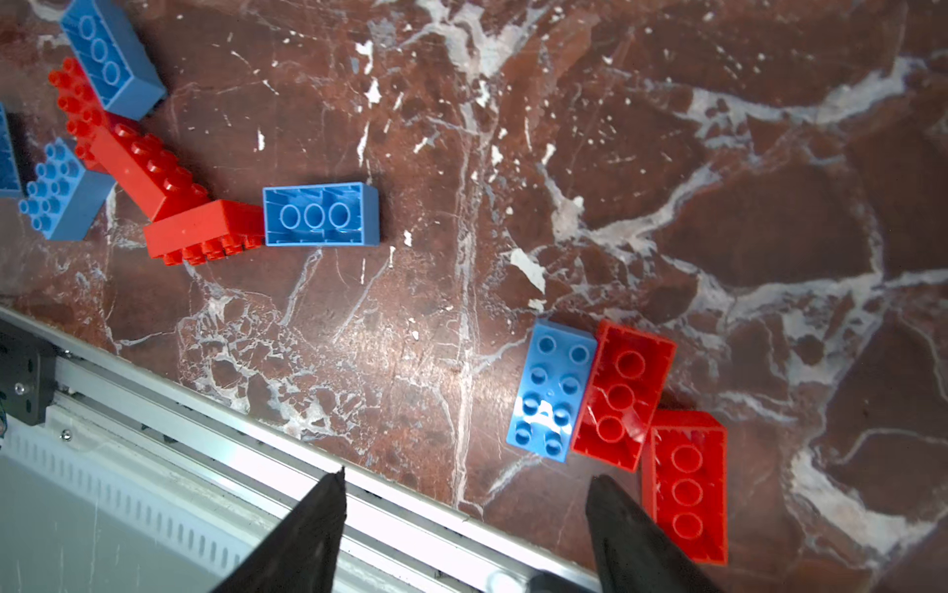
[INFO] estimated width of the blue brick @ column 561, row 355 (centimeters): 3.2
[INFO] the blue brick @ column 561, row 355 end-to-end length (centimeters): 6.5
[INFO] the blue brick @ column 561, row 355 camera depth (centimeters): 17.1
